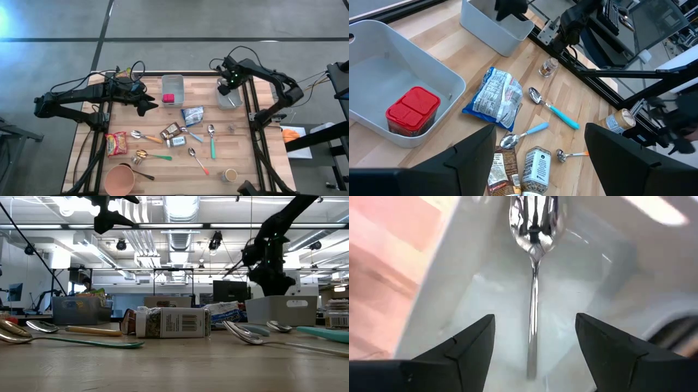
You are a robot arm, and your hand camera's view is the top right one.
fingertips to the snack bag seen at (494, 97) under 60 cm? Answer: Yes
